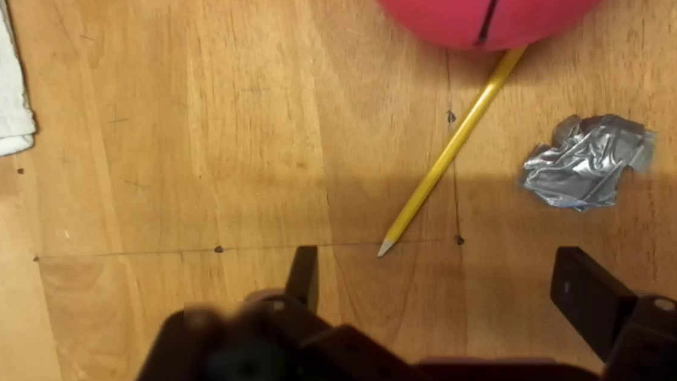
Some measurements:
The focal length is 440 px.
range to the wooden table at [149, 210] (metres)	0.301
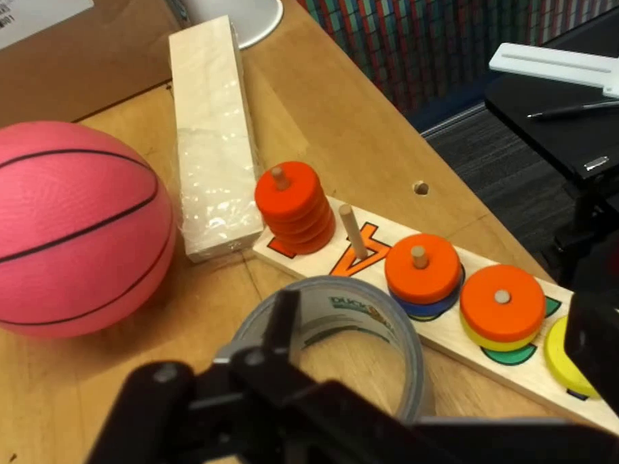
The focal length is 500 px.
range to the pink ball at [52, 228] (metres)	0.231
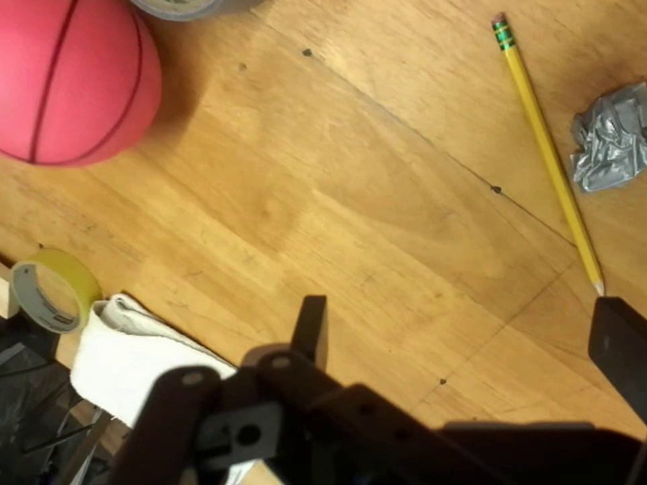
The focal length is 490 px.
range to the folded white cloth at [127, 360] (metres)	0.503
